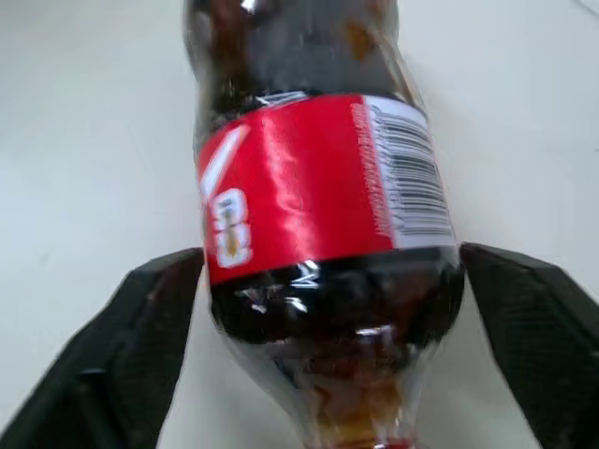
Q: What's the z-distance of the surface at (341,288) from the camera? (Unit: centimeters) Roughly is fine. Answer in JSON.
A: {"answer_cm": 7}
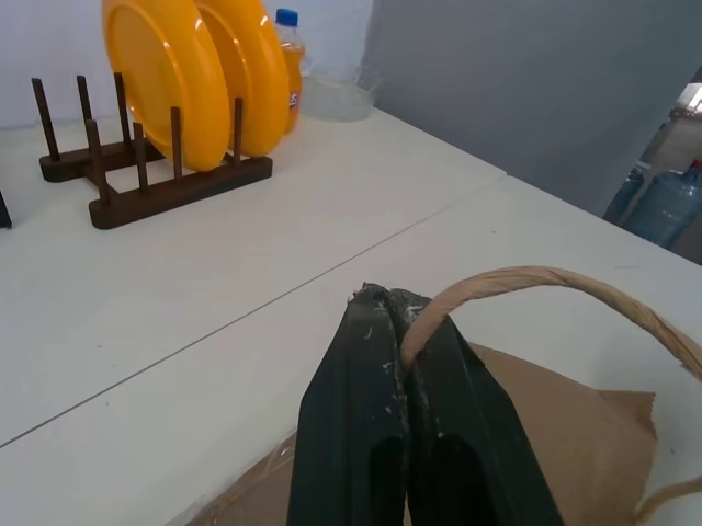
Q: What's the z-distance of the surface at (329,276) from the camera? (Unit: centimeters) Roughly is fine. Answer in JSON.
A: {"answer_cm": 39}
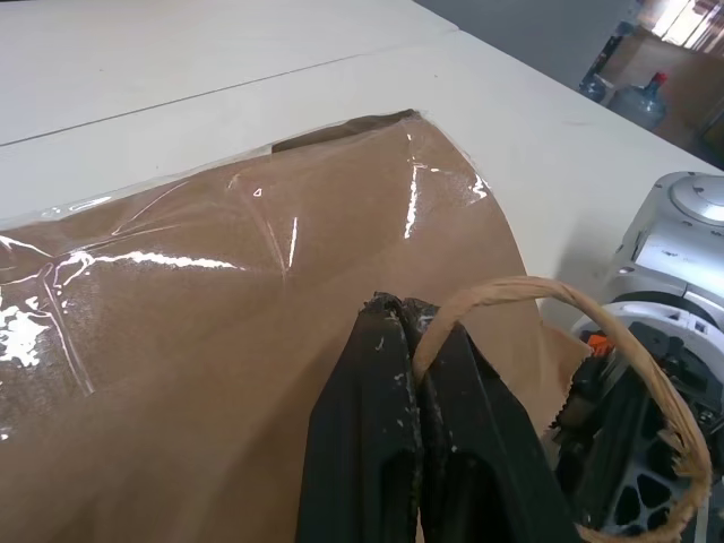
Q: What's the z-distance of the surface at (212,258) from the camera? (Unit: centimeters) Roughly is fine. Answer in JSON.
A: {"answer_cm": 11}
